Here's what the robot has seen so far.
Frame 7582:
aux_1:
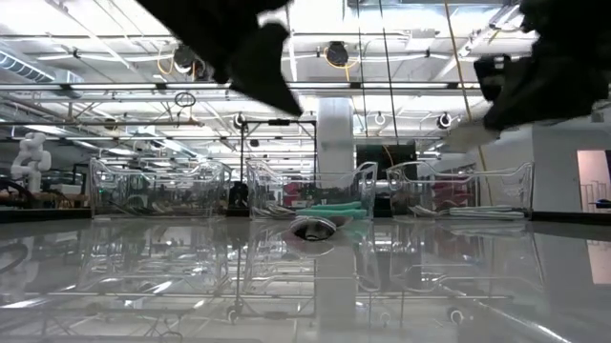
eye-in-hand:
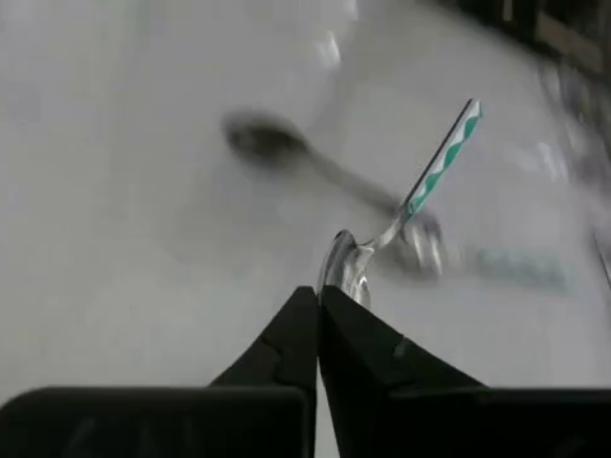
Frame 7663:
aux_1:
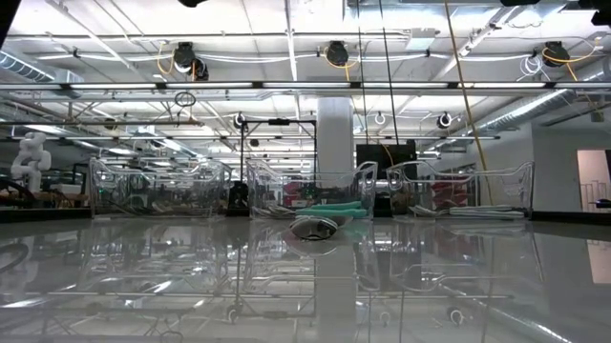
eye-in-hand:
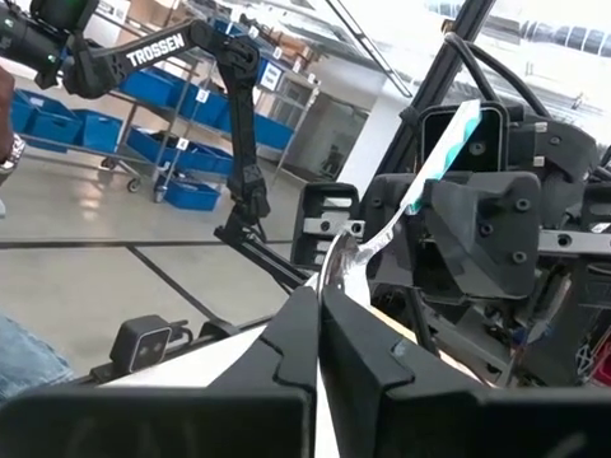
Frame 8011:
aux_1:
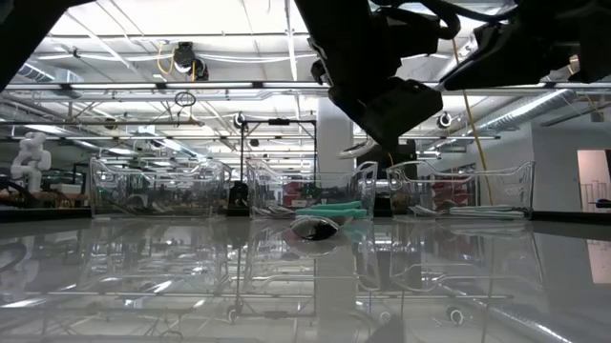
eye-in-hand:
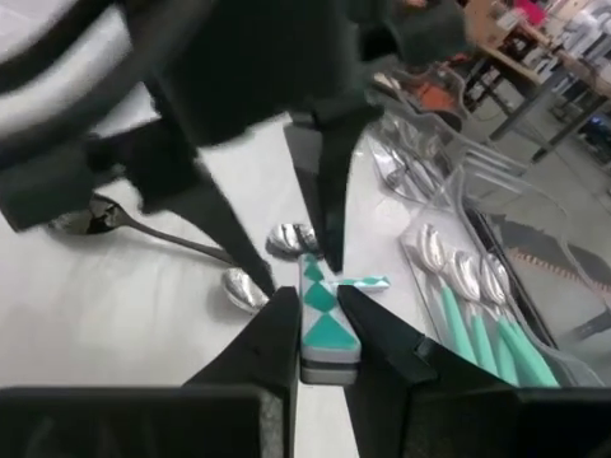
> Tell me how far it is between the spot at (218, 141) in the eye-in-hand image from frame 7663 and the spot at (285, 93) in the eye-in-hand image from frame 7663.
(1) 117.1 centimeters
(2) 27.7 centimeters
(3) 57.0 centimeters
(1)
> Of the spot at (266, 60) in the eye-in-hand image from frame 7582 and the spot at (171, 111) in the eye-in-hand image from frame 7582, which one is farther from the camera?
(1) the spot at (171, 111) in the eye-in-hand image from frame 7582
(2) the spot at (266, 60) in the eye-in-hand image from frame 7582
(2)
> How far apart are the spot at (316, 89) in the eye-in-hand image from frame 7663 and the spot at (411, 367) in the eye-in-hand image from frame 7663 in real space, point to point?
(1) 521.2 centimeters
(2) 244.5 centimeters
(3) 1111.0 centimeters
(1)
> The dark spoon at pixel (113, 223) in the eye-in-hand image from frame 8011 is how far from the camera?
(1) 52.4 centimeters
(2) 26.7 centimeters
(2)
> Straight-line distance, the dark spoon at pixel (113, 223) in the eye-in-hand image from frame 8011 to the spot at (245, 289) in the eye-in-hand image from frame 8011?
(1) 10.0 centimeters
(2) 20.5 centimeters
(1)
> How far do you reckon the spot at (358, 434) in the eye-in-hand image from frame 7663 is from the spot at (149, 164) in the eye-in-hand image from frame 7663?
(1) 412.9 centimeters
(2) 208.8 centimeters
(1)
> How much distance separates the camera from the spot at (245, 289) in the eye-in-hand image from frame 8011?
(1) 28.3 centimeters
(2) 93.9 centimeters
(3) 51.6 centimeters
(1)
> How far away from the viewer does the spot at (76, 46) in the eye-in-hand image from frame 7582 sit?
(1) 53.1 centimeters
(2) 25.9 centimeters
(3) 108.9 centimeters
(2)
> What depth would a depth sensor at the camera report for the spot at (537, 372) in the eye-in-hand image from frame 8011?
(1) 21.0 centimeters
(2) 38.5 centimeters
(2)
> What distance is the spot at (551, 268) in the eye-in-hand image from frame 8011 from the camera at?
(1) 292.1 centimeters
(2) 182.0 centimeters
(1)
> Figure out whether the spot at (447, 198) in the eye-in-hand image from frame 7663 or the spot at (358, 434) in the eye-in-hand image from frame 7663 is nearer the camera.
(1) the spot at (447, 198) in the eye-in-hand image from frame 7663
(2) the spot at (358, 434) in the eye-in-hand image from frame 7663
(2)
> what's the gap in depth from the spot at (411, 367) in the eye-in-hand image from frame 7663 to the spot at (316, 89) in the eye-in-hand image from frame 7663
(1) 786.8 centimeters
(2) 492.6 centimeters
(2)
